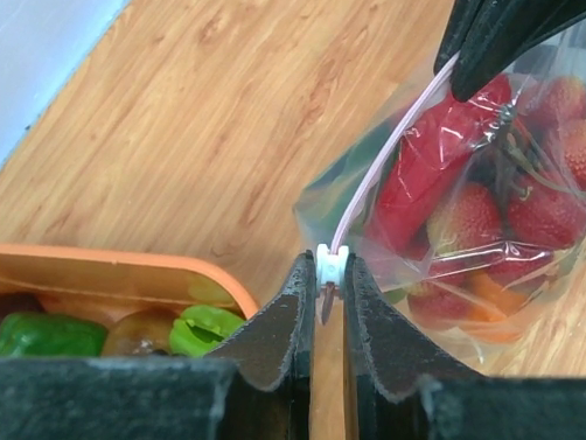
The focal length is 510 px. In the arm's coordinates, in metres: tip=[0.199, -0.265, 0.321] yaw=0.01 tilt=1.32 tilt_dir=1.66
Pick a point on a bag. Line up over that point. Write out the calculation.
Bag: at (464, 196)
Going straight down, the gripper lands at: (433, 373)
Offset right in the picture ≈ 0.039 m
Offset up in the picture ≈ 0.048 m
Picture right, in the arm's axes = (cos(yaw), sin(yaw)) = (cos(0.01), sin(0.01)) = (1.000, 0.010)
Picture up, in the arm's axes = (-sin(yaw), cos(yaw)) = (-0.010, 1.000)
Move = offset right × picture right + offset up × picture up = 0.039 × (1.000, 0.010) + 0.048 × (-0.010, 1.000) = (0.039, 0.048) m
Target = tip + move = (0.199, -0.265) + (0.039, 0.048) = (0.238, -0.217) m
Distance to move = √(0.039² + 0.048²) = 0.062 m
Lined up before moving (within 0.02 m)? 0.062 ≥ 0.02, so no
